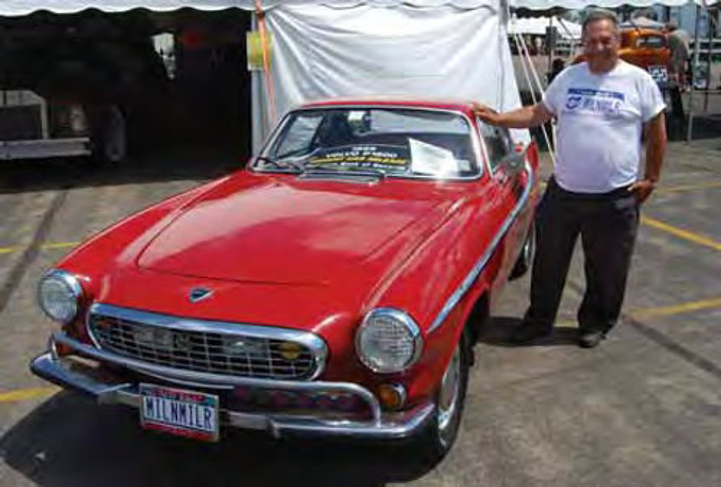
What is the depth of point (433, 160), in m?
4.246
